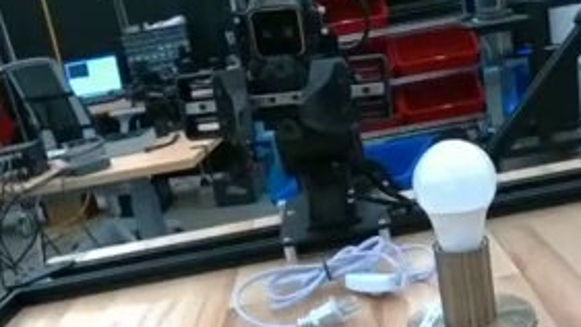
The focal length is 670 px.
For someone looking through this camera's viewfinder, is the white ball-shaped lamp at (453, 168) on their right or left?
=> right
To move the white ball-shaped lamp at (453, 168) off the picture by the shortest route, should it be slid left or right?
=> right
